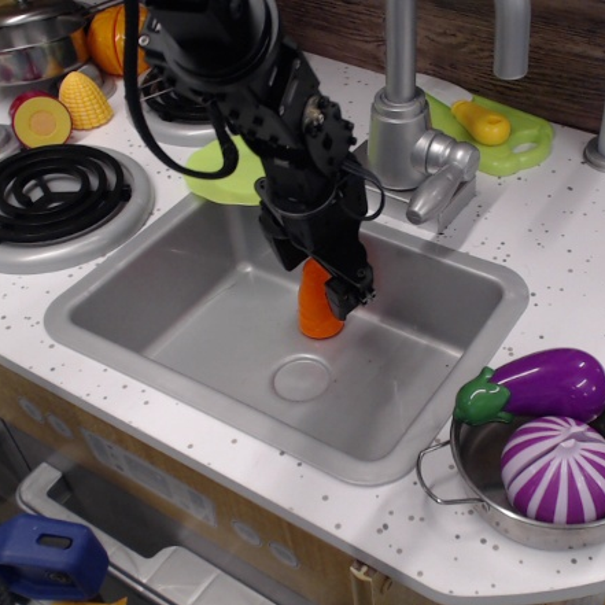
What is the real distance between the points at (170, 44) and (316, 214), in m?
0.164
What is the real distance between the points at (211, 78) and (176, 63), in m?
0.016
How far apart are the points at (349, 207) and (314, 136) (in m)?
0.092
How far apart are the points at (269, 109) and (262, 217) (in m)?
0.166
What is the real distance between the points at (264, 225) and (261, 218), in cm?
0.7
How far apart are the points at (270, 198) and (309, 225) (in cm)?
2.7
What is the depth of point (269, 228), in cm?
52.1
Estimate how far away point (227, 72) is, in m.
0.311
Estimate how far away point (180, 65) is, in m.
0.314
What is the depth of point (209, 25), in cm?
28.7
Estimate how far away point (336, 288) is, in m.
0.498
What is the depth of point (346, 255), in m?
0.490
